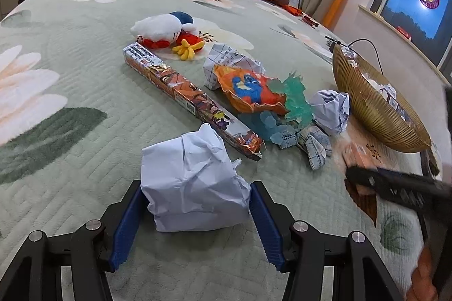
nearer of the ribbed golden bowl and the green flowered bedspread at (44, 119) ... green flowered bedspread
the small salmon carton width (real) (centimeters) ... 2
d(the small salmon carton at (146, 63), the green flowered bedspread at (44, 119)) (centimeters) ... 10
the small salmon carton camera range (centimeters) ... 18
